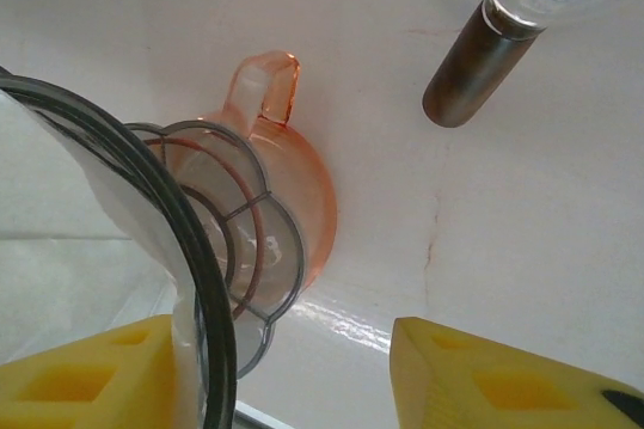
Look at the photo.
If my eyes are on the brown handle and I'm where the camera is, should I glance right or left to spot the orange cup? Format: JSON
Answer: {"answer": "left"}
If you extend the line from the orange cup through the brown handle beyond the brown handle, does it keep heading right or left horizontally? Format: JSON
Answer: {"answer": "right"}
